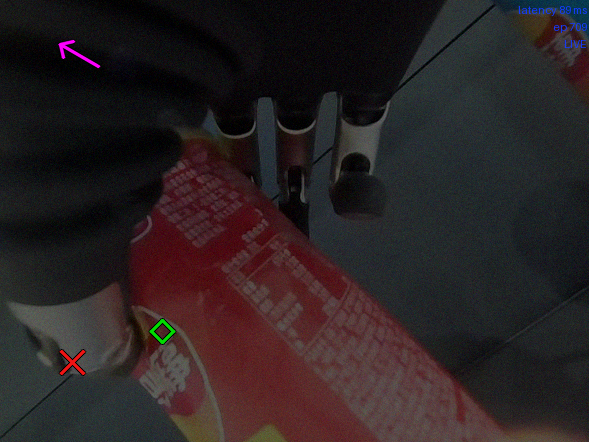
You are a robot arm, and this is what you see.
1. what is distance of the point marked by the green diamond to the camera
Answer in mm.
82 millimetres.
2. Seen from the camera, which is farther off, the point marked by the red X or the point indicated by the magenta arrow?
The point marked by the red X.
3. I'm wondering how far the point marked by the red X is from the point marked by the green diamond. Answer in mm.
20 millimetres.
